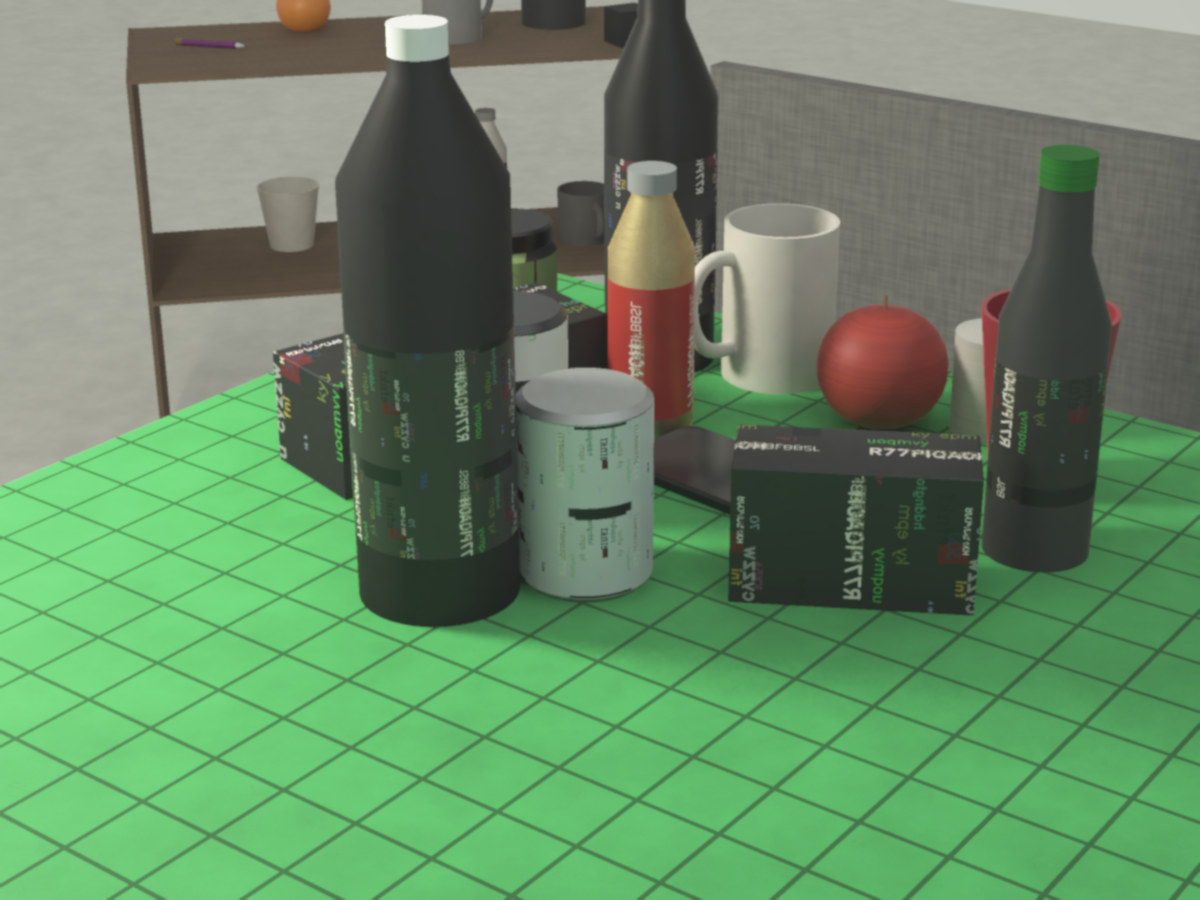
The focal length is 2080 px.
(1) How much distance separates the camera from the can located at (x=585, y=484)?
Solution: 1089 mm.
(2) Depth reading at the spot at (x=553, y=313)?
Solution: 1181 mm.
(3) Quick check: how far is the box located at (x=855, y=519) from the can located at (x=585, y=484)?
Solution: 143 mm.
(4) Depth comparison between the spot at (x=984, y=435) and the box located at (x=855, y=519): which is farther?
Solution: The spot at (x=984, y=435).
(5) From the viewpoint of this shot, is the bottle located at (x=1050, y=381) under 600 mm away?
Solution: No.
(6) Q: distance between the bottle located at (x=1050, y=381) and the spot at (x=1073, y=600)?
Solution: 120 mm.
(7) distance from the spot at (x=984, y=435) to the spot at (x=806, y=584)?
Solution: 253 mm.
